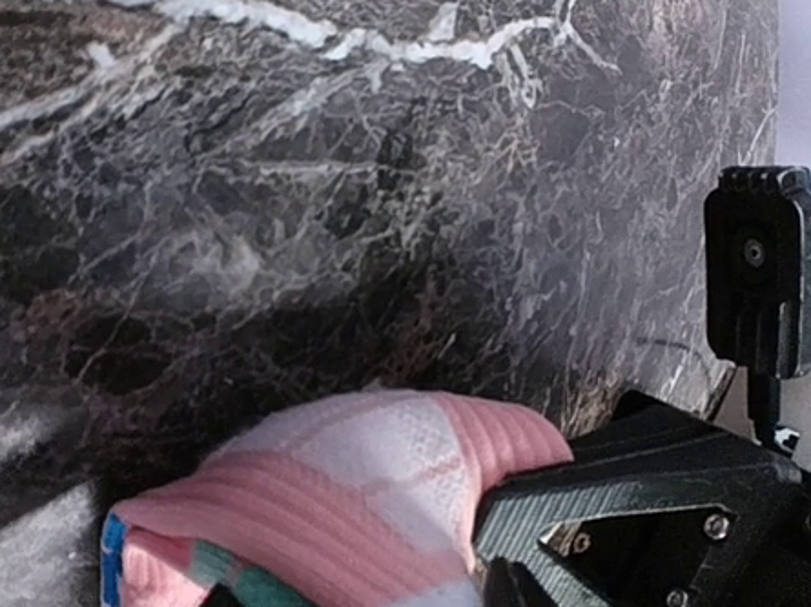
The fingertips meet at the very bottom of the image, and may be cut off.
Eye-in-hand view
delta to the pink cloth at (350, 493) (gripper frame): Left by 4 mm / up by 12 mm / forward by 12 mm
